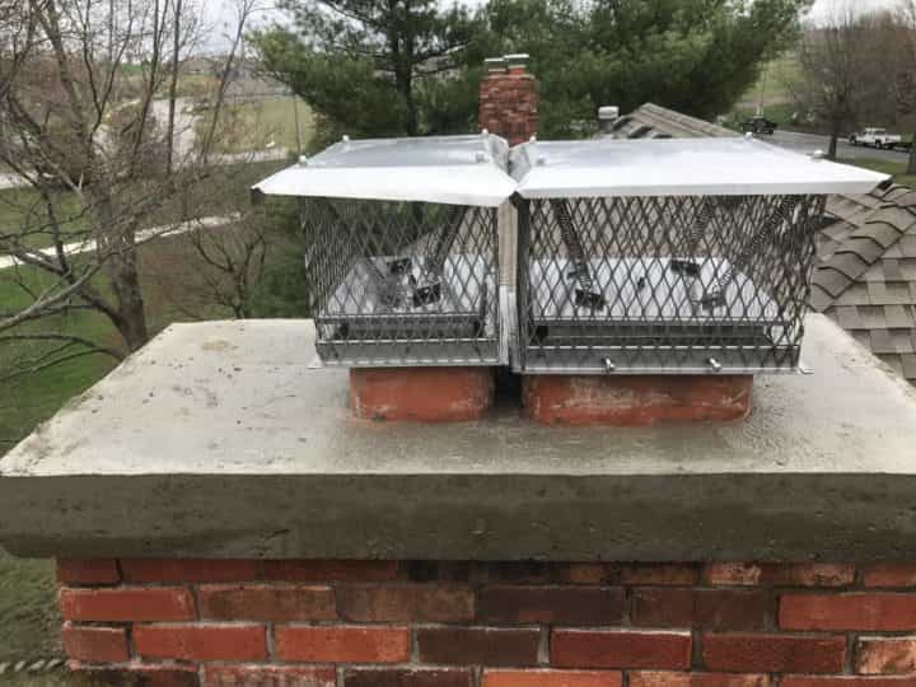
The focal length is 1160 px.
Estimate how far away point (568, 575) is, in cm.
179.2
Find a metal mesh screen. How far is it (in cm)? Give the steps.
Location: (663, 283)
Edge pixels: (518, 293), (808, 275)
Size in pixels = sqrt((808 - 518)**2 + (293 - 275)**2) = 291 px
True size ~ 45.2 cm
Depth = focal length * true size / size in pixels = 1160 * 45.2 / 291 = 180.2 cm
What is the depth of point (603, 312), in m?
1.808
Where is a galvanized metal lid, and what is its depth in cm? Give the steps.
Location: (678, 169)
Edge pixels: (510, 167), (887, 177)
Size in pixels = sqrt((887 - 510)**2 + (177 - 167)**2) = 377 px
True size ~ 56.7 cm
Depth = focal length * true size / size in pixels = 1160 * 56.7 / 377 = 174.5 cm
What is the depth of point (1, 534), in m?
1.759
